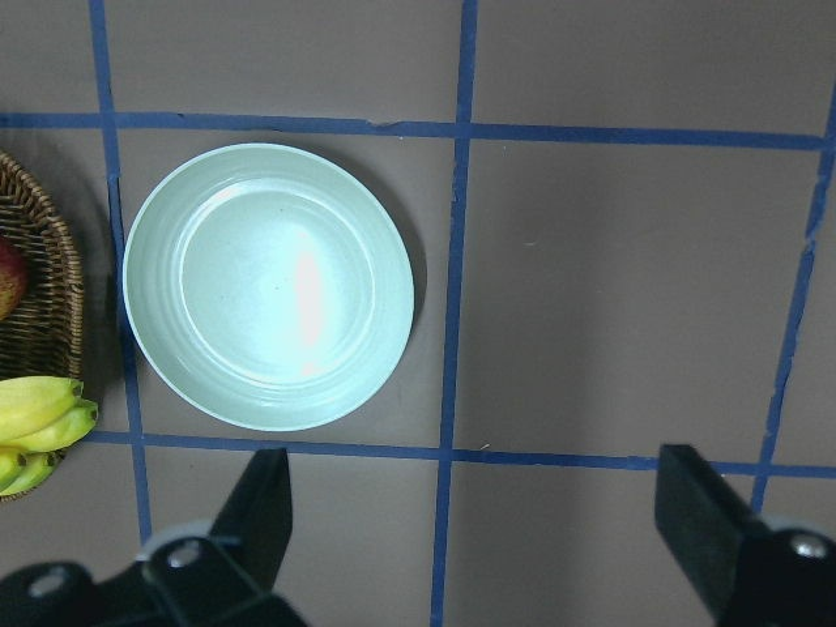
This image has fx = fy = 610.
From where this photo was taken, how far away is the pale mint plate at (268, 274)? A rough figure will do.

approximately 17 inches

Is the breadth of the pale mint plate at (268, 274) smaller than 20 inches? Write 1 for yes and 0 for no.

1

